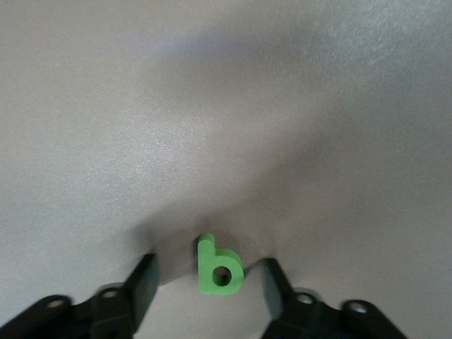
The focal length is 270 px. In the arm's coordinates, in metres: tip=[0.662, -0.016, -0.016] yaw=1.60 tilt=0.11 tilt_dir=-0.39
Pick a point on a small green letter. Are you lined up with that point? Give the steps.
Small green letter: pixel (224, 259)
Spot straight below the gripper: (211, 275)
Offset right in the image ≈ 0.011 m
Offset up in the image ≈ 0.021 m
Image right, in the arm's axes = (cos(yaw), sin(yaw)) = (cos(1.60), sin(1.60)) = (-0.029, 1.000)
Image up, in the arm's axes = (-sin(yaw), cos(yaw)) = (-1.000, -0.029)
Move = offset right × image right + offset up × image up = 0.011 × (-0.029, 1.000) + 0.021 × (-1.000, -0.029) = (-0.021, 0.010) m
New position = tip + move = (0.662, -0.016) + (-0.021, 0.010) = (0.641, -0.006) m
Distance to move = √((-0.021)² + 0.010²) = 0.023 m
Lined up (within 0.02 m)? 0.023 ≥ 0.02, so no
